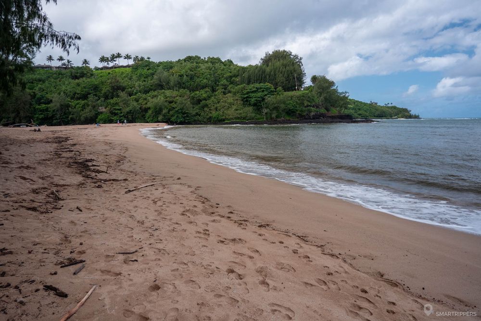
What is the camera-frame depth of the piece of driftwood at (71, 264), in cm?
276.0
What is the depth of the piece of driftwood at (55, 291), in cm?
226.6
